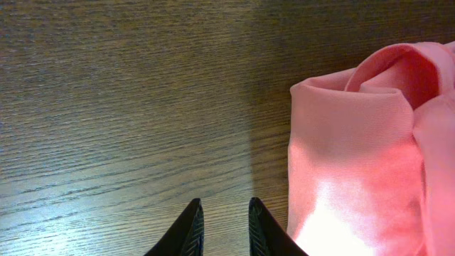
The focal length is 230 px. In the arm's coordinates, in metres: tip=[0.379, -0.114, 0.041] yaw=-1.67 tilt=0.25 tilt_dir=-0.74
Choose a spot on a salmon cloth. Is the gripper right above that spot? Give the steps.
Salmon cloth: at (372, 143)
Spot straight below the gripper: (214, 162)
Error right in the picture ~ 0.066 m
Error up in the picture ~ 0.026 m
Picture right, in the arm's axes = (cos(yaw), sin(yaw)) = (cos(-1.67), sin(-1.67)) = (-0.099, -0.995)
Picture up, in the arm's axes = (-sin(yaw), cos(yaw)) = (0.995, -0.099)
Move = error right * picture right + error up * picture up = 0.066 * (-0.099, -0.995) + 0.026 * (0.995, -0.099) = (0.019, -0.068) m
Target = tip + move = (0.379, -0.114) + (0.019, -0.068) = (0.398, -0.182) m
Distance to move = sqrt(0.019**2 + (-0.068)**2) = 0.071 m
Lined up (within 0.02 m)? 0.071 >= 0.02, so no
